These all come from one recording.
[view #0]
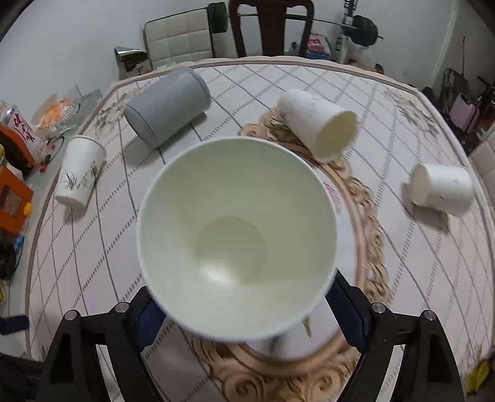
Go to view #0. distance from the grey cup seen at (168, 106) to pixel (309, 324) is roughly 280 mm
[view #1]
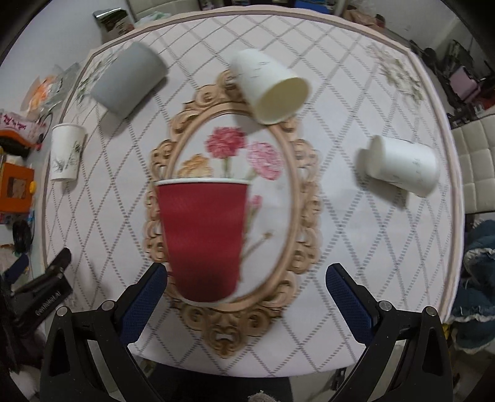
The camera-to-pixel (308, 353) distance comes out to 194 mm.
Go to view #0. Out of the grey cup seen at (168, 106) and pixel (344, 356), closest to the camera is pixel (344, 356).
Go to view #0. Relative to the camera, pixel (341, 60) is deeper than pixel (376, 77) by 1085 mm.
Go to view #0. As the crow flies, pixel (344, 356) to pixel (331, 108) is 244 mm.
